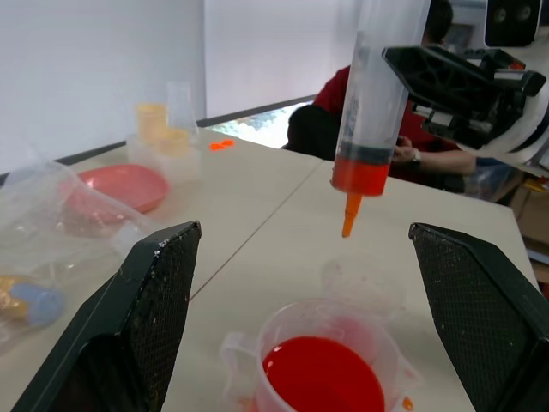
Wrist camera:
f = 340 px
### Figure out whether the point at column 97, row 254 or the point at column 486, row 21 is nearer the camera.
The point at column 486, row 21.

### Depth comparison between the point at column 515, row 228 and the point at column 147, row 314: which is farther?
The point at column 515, row 228.

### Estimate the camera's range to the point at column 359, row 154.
22.0 centimetres.

